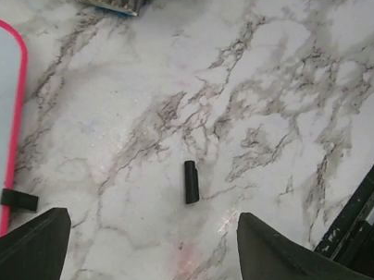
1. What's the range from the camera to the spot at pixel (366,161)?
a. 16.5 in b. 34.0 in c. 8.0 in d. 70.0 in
a
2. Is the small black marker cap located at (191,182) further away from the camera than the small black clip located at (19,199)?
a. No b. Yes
b
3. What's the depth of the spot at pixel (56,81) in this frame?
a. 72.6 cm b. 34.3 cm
b
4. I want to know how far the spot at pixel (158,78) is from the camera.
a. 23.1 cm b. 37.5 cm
b
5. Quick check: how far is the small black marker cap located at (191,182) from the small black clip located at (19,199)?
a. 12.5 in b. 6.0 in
b
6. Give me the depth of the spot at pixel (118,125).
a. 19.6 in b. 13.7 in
b
